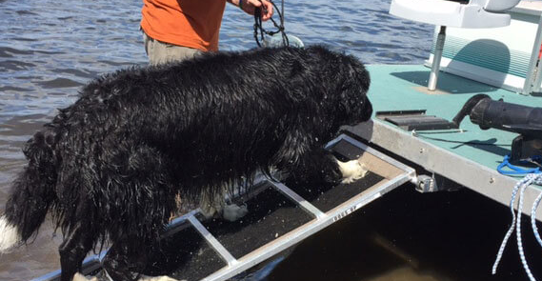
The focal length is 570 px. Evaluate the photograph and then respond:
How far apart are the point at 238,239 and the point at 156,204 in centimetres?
69

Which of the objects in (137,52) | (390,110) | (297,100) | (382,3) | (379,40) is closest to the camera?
(297,100)

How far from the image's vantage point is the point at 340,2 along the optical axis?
14.7 m

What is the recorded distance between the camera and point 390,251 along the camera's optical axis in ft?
14.2

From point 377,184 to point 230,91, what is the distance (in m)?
1.14

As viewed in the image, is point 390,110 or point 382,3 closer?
point 390,110

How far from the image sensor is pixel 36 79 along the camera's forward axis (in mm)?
7526

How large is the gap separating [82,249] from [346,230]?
93.6 inches

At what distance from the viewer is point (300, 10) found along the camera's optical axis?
13.1 m

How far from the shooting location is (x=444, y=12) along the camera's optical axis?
4.23m

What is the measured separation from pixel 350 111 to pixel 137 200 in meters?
1.51

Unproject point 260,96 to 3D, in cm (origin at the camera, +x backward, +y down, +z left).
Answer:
(-315, -24, 6)

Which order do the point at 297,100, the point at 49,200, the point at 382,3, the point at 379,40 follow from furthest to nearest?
the point at 382,3 → the point at 379,40 → the point at 297,100 → the point at 49,200

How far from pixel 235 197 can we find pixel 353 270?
3.34 ft

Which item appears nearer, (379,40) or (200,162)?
(200,162)

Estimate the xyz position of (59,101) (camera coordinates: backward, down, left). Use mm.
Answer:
(-6887, -474, 2568)

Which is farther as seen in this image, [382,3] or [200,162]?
[382,3]

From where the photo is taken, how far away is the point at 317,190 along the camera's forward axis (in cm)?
369

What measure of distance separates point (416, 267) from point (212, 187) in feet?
5.73

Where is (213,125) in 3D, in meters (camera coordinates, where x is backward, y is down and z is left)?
(-3.00, -0.08, 0.30)

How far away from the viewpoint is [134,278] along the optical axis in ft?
9.83

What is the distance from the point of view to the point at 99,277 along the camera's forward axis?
312cm

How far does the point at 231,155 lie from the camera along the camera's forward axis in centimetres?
320
